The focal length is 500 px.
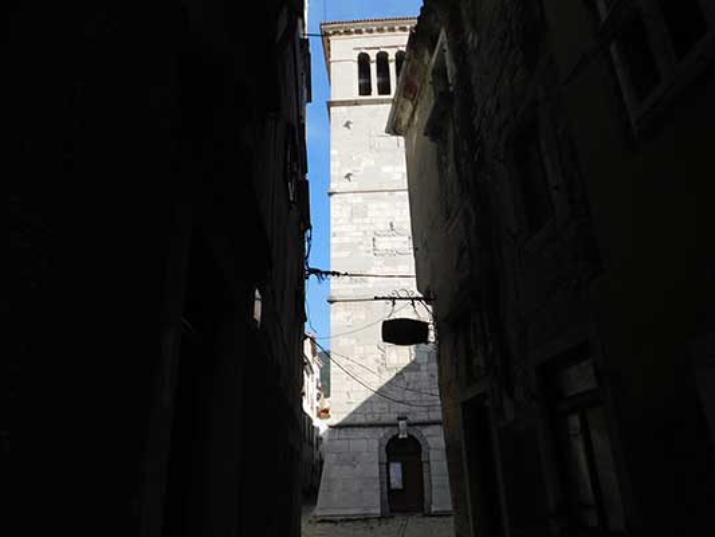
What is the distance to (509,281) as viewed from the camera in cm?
625

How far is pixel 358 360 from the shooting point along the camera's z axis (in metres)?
18.0

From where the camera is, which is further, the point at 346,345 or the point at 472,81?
the point at 346,345

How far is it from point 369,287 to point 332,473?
664cm

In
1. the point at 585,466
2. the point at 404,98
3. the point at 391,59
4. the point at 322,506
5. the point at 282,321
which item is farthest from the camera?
the point at 391,59

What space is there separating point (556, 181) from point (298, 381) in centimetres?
831

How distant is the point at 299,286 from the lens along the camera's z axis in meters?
11.0

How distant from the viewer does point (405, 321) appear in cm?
858

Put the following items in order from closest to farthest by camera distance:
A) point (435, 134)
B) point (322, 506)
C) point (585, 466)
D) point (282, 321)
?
point (585, 466)
point (282, 321)
point (435, 134)
point (322, 506)

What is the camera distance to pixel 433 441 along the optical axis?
17.5 m

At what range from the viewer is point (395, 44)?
24311mm

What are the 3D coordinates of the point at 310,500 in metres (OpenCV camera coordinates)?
(-2.32, 11.43, 24.60)

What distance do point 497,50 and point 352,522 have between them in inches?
559

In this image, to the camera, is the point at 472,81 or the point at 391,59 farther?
the point at 391,59

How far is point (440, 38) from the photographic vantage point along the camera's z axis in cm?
944

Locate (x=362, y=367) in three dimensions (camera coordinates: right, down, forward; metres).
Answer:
(0.20, 3.57, 17.95)

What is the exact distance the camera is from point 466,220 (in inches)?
306

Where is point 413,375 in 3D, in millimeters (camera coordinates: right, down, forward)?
(2050, 3883, 18035)

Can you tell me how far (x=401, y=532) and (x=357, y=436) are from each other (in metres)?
4.26

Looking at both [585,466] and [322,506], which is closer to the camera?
[585,466]

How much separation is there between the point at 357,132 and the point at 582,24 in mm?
17940

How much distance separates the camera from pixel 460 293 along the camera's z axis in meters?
8.01

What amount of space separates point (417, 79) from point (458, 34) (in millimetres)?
2360
